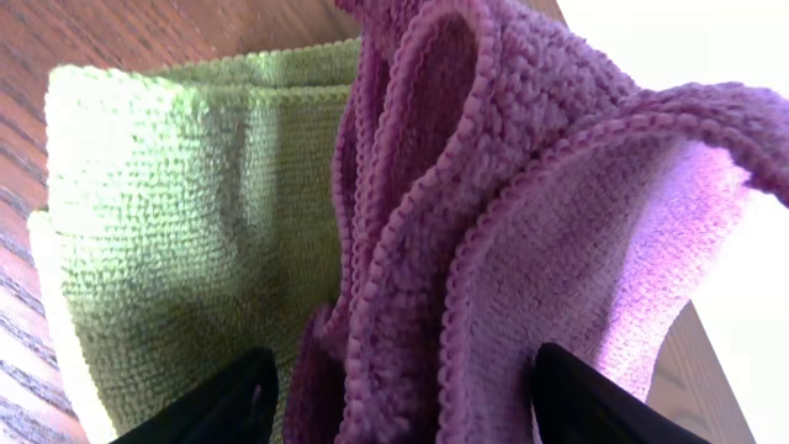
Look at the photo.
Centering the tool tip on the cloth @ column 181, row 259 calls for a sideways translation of 0.050 m left.
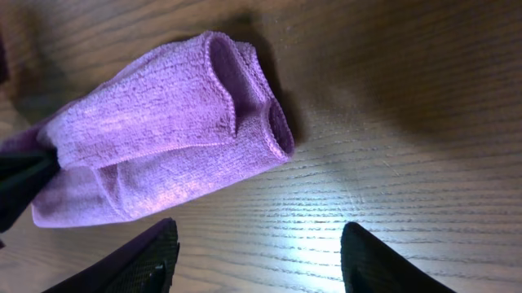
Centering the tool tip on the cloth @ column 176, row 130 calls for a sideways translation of 0.053 m left.
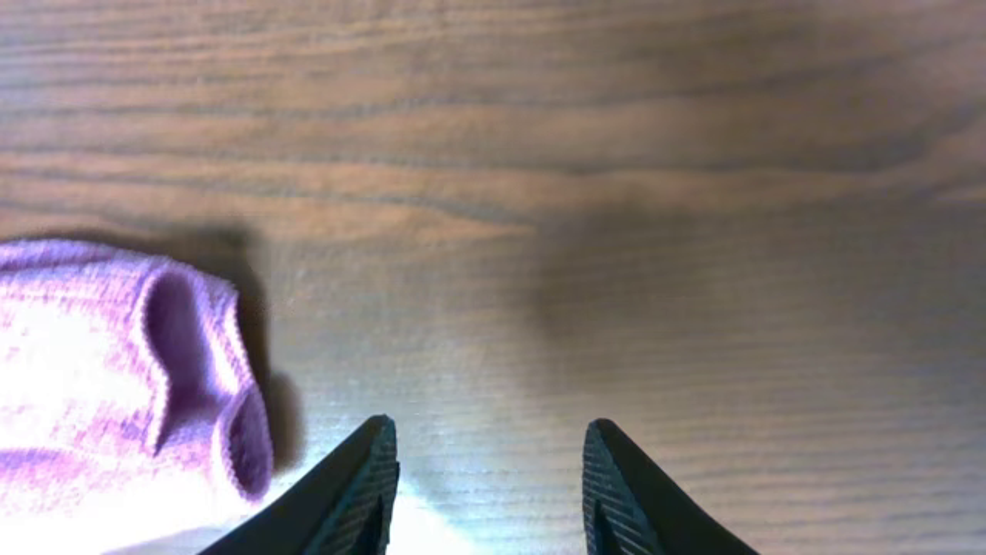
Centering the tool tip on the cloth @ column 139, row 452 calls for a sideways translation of 0.110 m left.
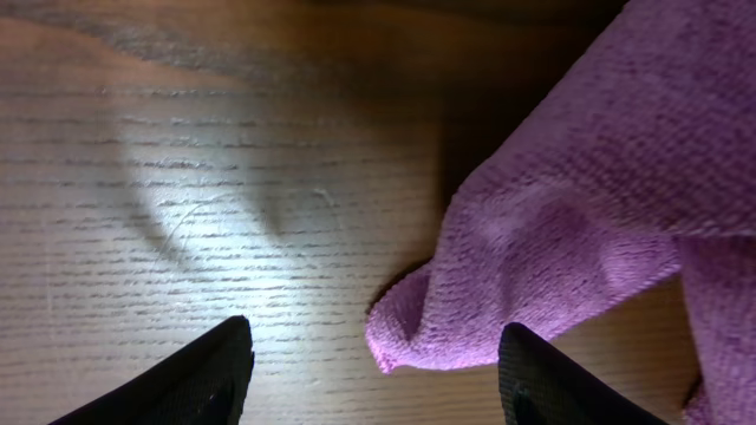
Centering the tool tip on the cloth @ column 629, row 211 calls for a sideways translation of 0.043 m right.
